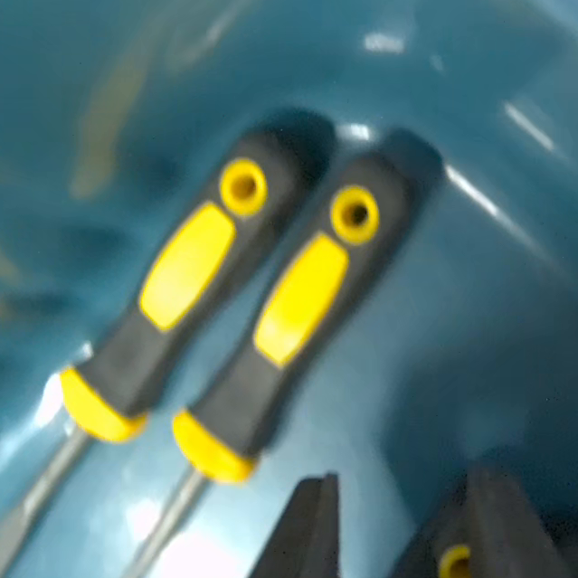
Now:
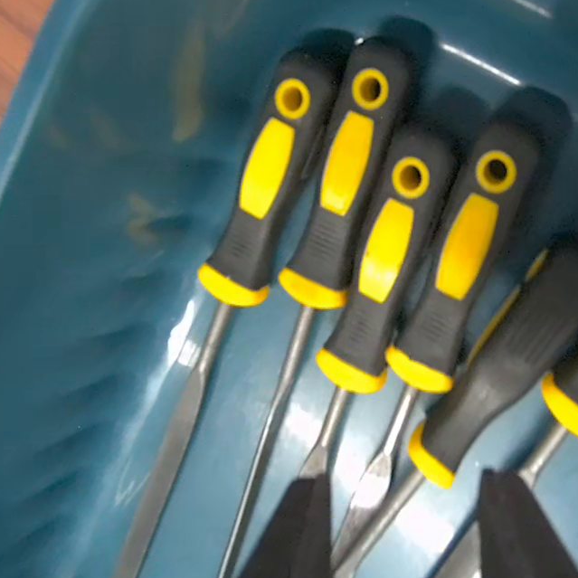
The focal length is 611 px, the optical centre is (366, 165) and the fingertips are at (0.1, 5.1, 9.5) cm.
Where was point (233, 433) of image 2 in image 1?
out of view
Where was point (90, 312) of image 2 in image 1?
out of view
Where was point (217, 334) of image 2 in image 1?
[61, 466]
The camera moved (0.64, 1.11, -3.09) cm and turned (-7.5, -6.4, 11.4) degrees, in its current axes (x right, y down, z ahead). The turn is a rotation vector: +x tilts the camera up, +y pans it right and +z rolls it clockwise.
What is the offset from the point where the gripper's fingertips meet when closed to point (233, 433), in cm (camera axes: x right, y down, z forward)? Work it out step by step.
In image 1: out of view, so can't triangulate
Estimated depth: about 16.8 cm
Right of the camera: about -3.7 cm
Down from the camera: about 6.9 cm
From the fingertips = (right, down, depth) - fingertips = (-3.7, 6.9, 16.8) - (0.1, 5.1, 9.5) = (-3.8, 1.8, 7.3) cm
Between the fingers? no
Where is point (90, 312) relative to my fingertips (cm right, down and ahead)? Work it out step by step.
In image 1: out of view, so can't triangulate
Estimated depth: about 15.3 cm
Right of the camera: about -7.0 cm
Down from the camera: about 3.4 cm
From the fingertips = (right, down, depth) - fingertips = (-7.0, 3.4, 15.3) - (0.1, 5.1, 9.5) = (-7.1, -1.7, 5.8) cm
Between the fingers? no
